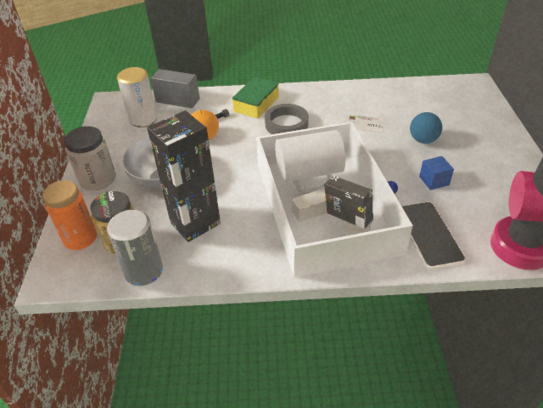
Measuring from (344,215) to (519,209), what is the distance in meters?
0.279

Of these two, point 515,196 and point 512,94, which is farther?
point 512,94

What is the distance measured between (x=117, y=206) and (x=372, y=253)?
1.428ft

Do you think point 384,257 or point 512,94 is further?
point 512,94

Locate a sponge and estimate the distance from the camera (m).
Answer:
[255,97], 1.178 m

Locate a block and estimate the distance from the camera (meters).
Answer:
[176, 88], 1.196 meters

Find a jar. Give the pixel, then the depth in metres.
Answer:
(69, 214), 0.847 metres

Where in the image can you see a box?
(186,173)

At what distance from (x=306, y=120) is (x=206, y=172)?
36.8 cm

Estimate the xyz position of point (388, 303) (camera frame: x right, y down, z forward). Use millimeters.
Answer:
(438, 374, 1905)

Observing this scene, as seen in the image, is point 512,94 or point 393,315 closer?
point 512,94

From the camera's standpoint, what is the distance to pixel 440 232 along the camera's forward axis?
905mm

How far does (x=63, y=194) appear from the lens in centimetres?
83.9

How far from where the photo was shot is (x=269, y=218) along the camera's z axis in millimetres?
955

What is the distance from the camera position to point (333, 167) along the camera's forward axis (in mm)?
940

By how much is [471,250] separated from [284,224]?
0.331 meters

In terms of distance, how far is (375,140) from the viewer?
111.3 centimetres

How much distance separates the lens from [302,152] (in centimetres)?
92.0

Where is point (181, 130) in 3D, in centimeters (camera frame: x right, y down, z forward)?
(-14.0, -11.4, 78.9)

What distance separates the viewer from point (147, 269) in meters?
0.824

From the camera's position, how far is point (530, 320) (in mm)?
1148
